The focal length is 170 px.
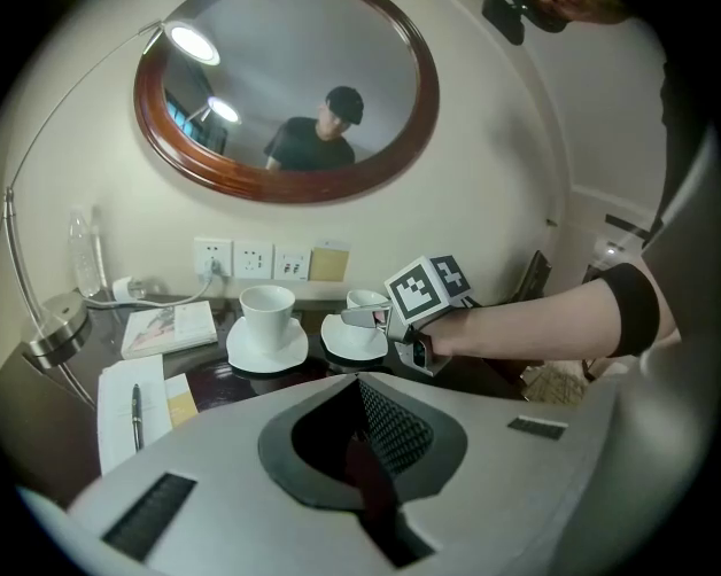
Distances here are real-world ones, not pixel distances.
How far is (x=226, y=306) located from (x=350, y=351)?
304 millimetres

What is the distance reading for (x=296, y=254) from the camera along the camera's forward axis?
1.343 ft

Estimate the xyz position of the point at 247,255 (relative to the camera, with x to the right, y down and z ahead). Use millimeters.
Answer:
(-262, -76, 356)

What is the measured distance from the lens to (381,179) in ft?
1.310

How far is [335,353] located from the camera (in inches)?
11.81

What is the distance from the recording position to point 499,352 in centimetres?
16.7

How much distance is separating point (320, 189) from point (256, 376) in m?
0.384

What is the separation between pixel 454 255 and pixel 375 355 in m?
0.585

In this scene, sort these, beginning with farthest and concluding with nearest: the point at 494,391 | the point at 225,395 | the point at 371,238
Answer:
the point at 371,238
the point at 494,391
the point at 225,395

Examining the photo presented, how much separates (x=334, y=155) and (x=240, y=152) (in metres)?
0.204

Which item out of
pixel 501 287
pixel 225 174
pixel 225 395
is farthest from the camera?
pixel 501 287

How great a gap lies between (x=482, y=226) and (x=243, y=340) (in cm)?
97.7

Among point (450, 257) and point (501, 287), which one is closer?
point (450, 257)

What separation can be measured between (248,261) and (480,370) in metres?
0.613

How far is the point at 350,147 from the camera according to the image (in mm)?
342

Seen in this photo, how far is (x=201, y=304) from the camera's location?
0.938 feet

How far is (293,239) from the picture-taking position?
395 mm

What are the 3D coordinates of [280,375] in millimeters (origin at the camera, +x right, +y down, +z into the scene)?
(-122, 136, 237)

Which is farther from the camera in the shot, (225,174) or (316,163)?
(316,163)

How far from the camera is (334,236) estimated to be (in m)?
0.439

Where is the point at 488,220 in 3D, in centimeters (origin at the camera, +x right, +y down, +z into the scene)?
(62.4, -32.5, 70.6)

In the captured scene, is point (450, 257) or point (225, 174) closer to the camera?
point (450, 257)

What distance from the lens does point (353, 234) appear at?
0.458 metres
